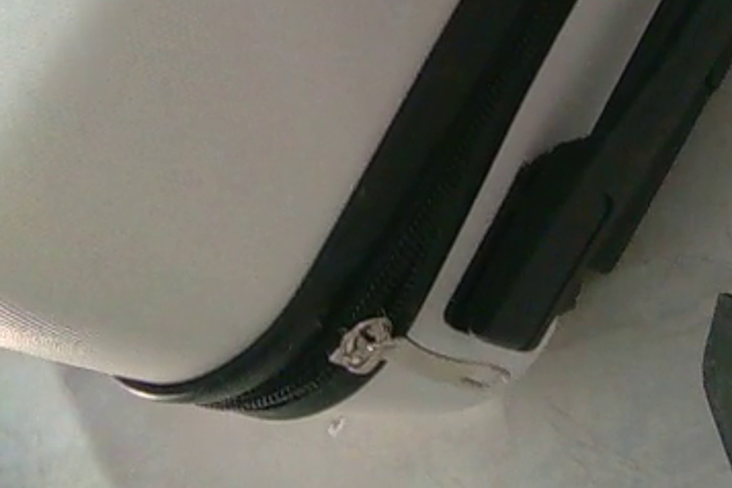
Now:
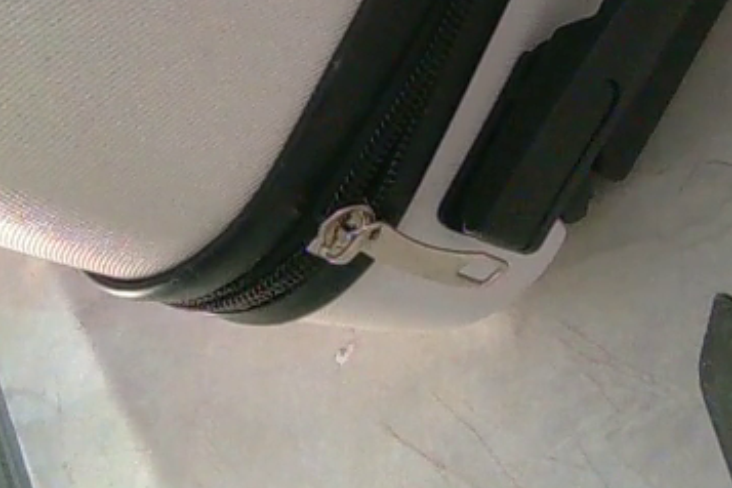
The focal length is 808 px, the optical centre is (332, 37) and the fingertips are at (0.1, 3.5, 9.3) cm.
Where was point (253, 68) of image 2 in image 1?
[284, 202]
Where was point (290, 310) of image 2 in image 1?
[304, 408]
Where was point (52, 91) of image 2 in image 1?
[108, 233]
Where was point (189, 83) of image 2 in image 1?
[228, 219]
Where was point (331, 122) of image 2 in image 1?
[353, 244]
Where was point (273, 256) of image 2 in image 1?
[297, 364]
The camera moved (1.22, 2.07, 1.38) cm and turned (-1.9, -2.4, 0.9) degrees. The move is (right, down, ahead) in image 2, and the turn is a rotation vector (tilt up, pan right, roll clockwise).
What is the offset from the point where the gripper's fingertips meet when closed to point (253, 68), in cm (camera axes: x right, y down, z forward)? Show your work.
Same point in image 1: (284, 202)
Lens distortion: small
Without the rotation = (284, 202) rotated by (1.9, 2.4, -0.9) degrees = (320, 174)
Disparity in y = 174 - 68 = 106 px
Pixels from centre = 174 - 37 = 137 px
Depth = (focal length * move down - pixels from centre * move ahead) / disparity = (808 * 2.07 - 137 * 1.38) / 106 = (1672.56 - 189.06) / 106 = 1483.5 / 106 = 14.0 cm
Right of the camera = (x - centre x) * depth / focal length = (253 - 332) * 14.0 / 808 = -1.4 cm
Down from the camera = (y - centre y) * depth / focal length = (68 - 37) * 14.0 / 808 = 0.5 cm
Offset = (right, down, depth) - fingertips = (-1.4, 0.5, 14.0) - (0.1, 3.5, 9.3) = (-1.5, -3.0, 4.7) cm
Would the fingertips close on that exact spot? no
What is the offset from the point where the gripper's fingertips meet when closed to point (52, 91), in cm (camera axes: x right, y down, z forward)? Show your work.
Same point in image 1: (108, 233)
Lens distortion: small
Without the rotation = (108, 233) rotated by (1.9, 2.4, -0.9) degrees = (148, 206)
Disparity in y = 206 - 91 = 115 px
Pixels from centre = 206 - 37 = 169 px
Depth = (focal length * move down - pixels from centre * move ahead) / disparity = (808 * 2.07 - 169 * 1.38) / 115 = (1672.56 - 233.22) / 115 = 1439.34 / 115 = 12.5 cm
Right of the camera = (x - centre x) * depth / focal length = (52 - 332) * 12.5 / 808 = -4.3 cm
Down from the camera = (y - centre y) * depth / focal length = (91 - 37) * 12.5 / 808 = 0.8 cm
Offset = (right, down, depth) - fingertips = (-4.3, 0.8, 12.5) - (0.1, 3.5, 9.3) = (-4.4, -2.7, 3.2) cm
Would the fingertips close on that exact spot? no
